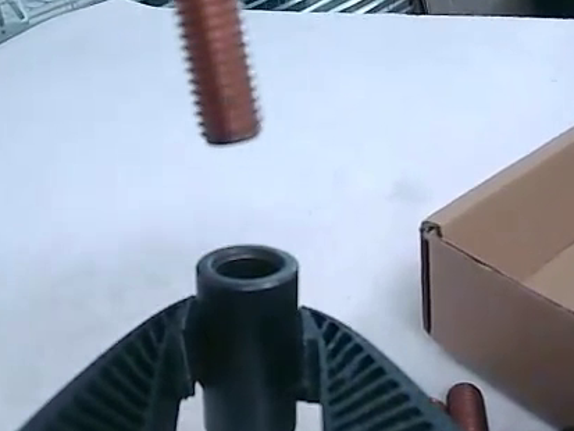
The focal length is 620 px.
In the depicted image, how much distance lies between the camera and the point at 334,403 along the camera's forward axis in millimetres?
102

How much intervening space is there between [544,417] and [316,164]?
17.0 centimetres

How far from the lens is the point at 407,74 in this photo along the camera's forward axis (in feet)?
1.317

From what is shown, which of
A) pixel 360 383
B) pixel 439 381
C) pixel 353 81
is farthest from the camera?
pixel 353 81

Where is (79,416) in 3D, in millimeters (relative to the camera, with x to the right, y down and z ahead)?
(-32, 31, 94)

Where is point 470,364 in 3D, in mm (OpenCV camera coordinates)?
(57, 47, 197)

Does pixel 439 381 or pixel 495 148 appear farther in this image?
pixel 495 148

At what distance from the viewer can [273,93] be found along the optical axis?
0.401m

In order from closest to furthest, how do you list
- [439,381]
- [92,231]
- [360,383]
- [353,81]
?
1. [360,383]
2. [439,381]
3. [92,231]
4. [353,81]

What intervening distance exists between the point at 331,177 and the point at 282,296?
0.188m

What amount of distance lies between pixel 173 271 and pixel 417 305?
0.098 m

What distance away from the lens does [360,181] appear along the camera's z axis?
29.9cm

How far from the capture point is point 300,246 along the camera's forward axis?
25.8 cm

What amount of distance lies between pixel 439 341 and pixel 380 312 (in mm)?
24

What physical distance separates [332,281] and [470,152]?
0.384 feet

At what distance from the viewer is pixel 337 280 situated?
0.238 meters

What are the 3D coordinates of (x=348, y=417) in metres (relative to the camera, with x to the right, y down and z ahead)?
(0.010, 0.032, 0.098)

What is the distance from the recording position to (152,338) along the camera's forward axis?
116 mm

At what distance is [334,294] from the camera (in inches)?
9.07

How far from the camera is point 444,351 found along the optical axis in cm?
20.3

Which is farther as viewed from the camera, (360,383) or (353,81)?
(353,81)

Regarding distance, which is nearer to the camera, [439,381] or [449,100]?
[439,381]
